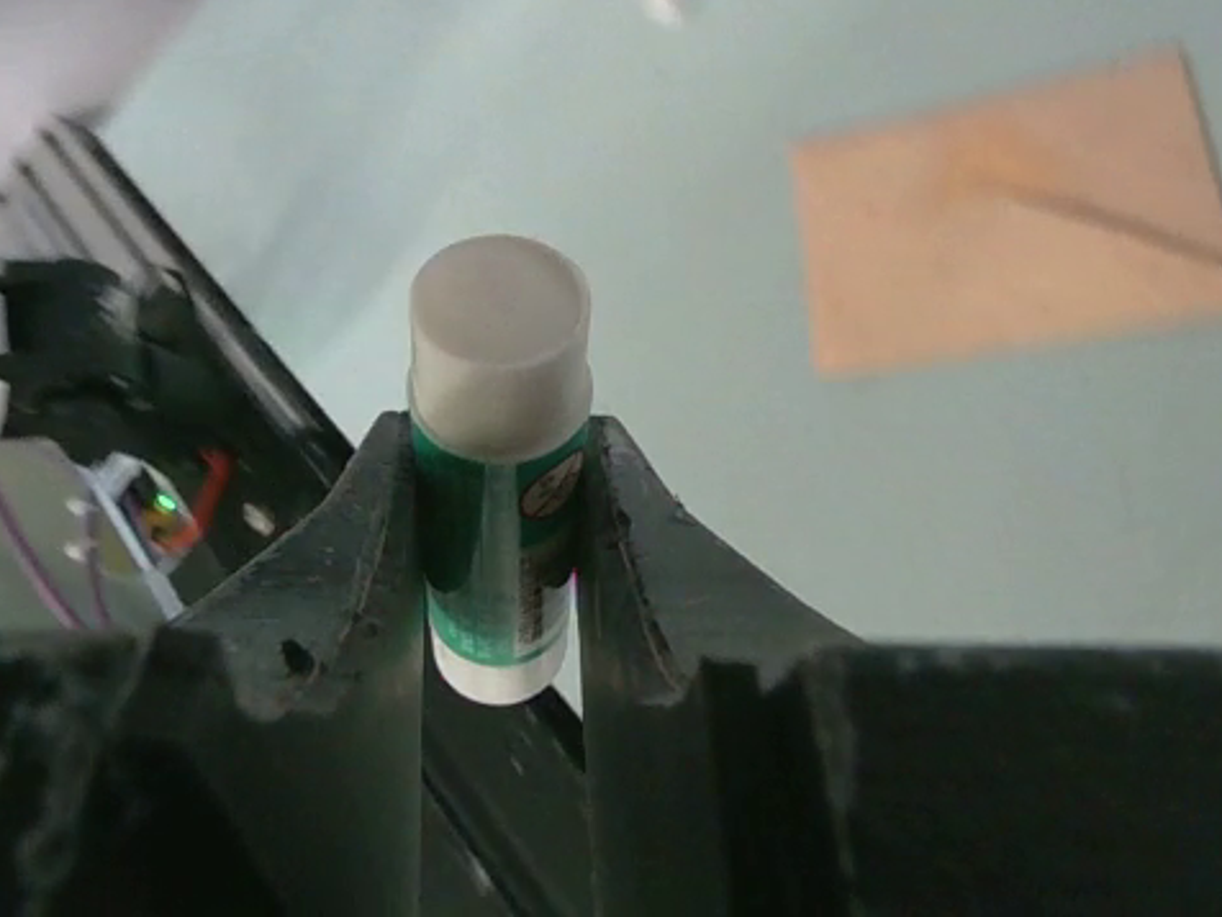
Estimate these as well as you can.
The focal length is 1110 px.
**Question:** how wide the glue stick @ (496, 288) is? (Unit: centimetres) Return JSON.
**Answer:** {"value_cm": 1.8}

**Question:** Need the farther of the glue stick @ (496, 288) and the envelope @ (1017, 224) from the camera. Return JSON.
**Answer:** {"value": "envelope"}

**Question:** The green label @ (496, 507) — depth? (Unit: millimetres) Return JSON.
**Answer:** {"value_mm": 116}

